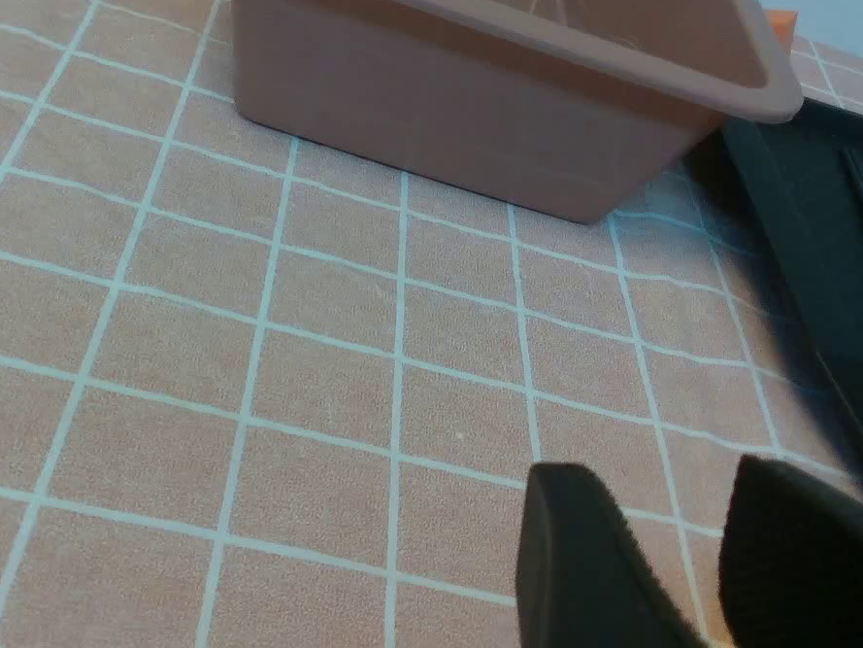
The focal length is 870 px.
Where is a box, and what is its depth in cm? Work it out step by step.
Pixel: (476, 115)
Opposite edges: (236, 85), (799, 85)
Apparent size = 799 - 236 = 563 px
Actual size ≈ 20.7 cm
Depth = focal length × actual size / apparent size = 870 × 20.7 / 563 = 32.0 cm
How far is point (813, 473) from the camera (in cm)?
31.5
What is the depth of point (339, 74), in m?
0.324
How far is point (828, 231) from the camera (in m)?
0.430
